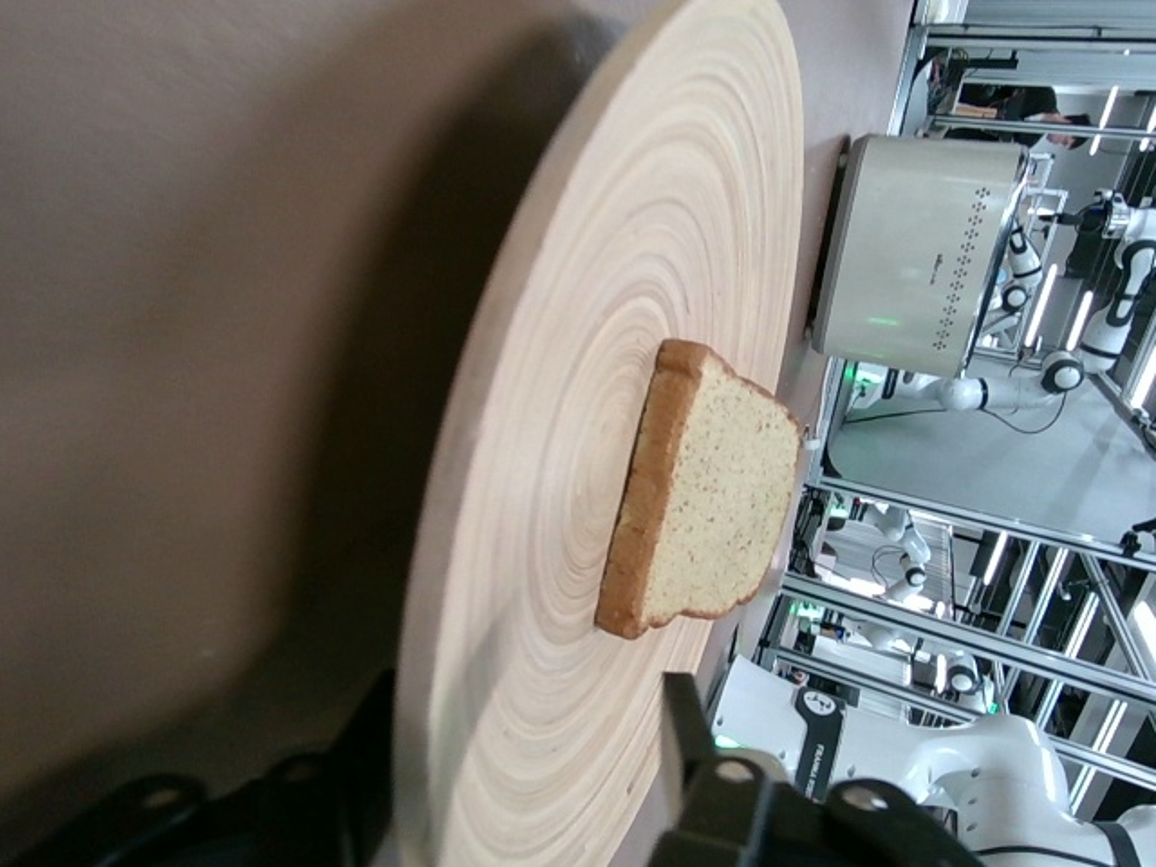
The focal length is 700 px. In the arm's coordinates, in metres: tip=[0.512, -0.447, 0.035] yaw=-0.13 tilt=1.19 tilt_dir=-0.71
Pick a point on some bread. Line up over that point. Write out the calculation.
Bread: pixel (705, 506)
Where the gripper would land: (485, 683)
Offset right in the image ≈ 0.136 m
Offset up in the image ≈ -0.045 m, after correcting for the viewing angle (in raw pixels, the point is above the landing spot)
Image right, in the arm's axes = (cos(yaw), sin(yaw)) = (cos(-0.13), sin(-0.13)) = (0.992, -0.130)
Image up, in the arm's axes = (-sin(yaw), cos(yaw)) = (0.130, 0.992)
Move = offset right × image right + offset up × image up = 0.136 × (0.992, -0.130) + (-0.045) × (0.130, 0.992) = (0.129, -0.062) m
Target = tip + move = (0.512, -0.447) + (0.129, -0.062) = (0.641, -0.509) m
Length of the move = √(0.129² + (-0.062)²) = 0.143 m
Already lined up (within 0.02 m)? 0.143 ≥ 0.02, so no
